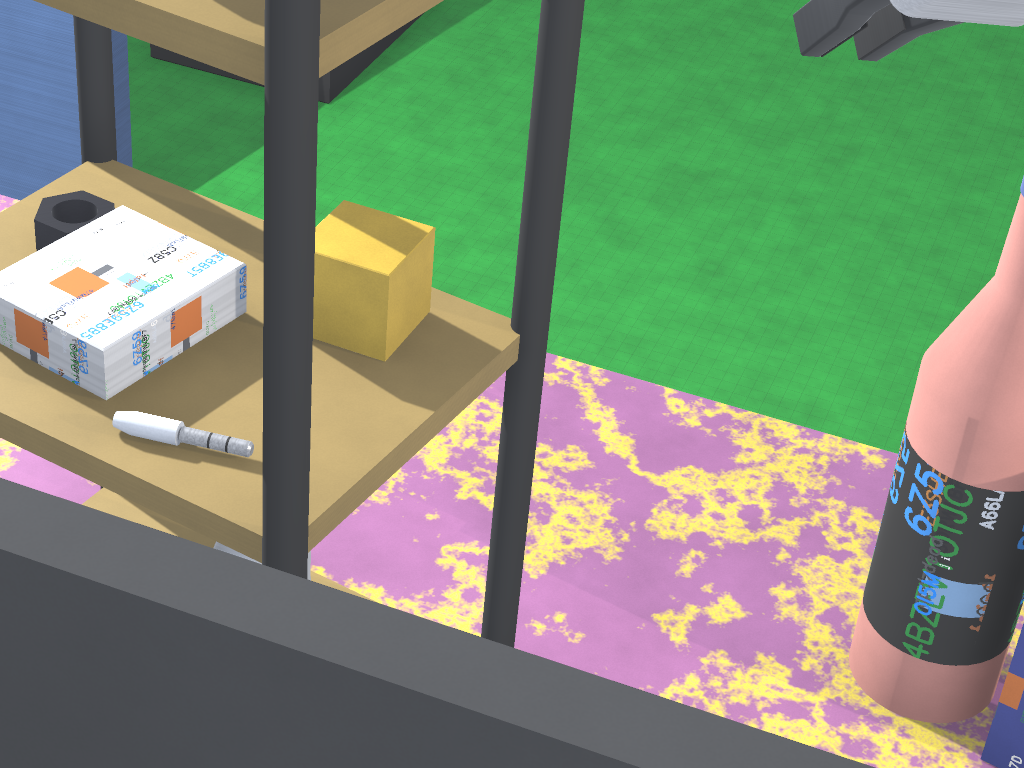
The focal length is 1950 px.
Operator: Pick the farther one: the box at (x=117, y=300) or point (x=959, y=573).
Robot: point (x=959, y=573)
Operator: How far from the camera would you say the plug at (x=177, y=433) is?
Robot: 761 mm
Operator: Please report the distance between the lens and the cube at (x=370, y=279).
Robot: 801 mm
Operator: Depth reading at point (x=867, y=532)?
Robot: 1094 mm
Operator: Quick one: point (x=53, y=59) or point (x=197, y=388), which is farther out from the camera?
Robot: point (x=53, y=59)
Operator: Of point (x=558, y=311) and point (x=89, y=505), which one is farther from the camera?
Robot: point (x=558, y=311)
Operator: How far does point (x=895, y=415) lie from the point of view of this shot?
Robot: 2598 mm
